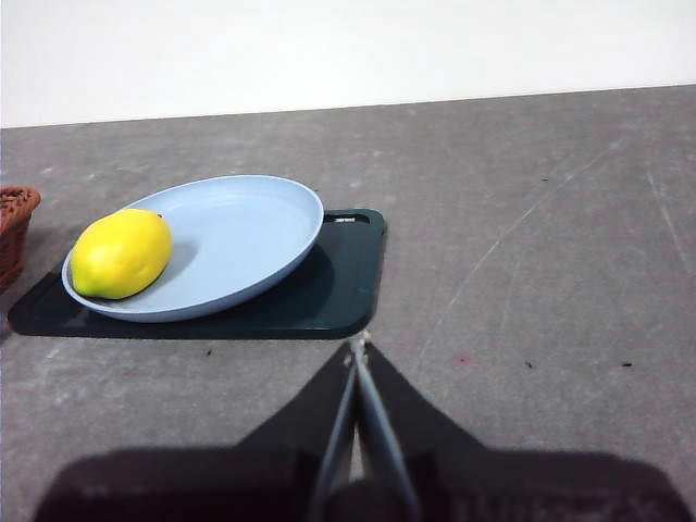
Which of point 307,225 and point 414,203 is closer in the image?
point 307,225

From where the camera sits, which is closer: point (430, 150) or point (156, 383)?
point (156, 383)

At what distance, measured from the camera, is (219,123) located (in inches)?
29.00

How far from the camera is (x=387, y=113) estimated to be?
70.2cm

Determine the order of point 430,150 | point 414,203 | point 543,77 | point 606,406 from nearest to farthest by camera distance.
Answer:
point 606,406
point 414,203
point 430,150
point 543,77

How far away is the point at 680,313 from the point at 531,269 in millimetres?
94

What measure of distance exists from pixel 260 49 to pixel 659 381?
65.9 cm

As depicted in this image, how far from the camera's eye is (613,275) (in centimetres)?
34.3

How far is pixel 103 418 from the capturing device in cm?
27.9

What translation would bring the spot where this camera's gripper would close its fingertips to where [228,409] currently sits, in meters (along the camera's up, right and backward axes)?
(-0.054, -0.072, -0.152)

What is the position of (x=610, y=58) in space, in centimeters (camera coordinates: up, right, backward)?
(27.5, 34.6, -67.1)

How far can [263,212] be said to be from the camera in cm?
44.1

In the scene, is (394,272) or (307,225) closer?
(394,272)

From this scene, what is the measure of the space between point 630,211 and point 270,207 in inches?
12.14

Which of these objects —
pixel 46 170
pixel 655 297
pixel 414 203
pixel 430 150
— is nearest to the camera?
pixel 655 297

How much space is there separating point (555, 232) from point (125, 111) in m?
0.695

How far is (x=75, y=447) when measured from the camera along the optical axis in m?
0.264

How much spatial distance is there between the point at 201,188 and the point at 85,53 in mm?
461

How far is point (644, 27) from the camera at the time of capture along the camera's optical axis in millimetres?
648

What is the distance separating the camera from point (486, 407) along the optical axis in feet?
0.854

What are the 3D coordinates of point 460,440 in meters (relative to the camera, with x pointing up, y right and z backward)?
(-0.030, 0.017, -0.082)

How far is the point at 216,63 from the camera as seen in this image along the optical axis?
735 millimetres

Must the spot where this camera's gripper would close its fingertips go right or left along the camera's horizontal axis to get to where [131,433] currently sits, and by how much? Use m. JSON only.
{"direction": "left", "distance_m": 0.124}

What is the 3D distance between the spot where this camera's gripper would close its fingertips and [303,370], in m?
0.179

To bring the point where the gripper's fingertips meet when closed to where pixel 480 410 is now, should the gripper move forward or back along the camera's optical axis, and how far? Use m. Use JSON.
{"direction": "forward", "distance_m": 0.136}

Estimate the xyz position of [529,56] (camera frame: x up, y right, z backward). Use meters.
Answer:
(0.282, 0.238, -0.682)

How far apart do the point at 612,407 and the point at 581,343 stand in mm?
48
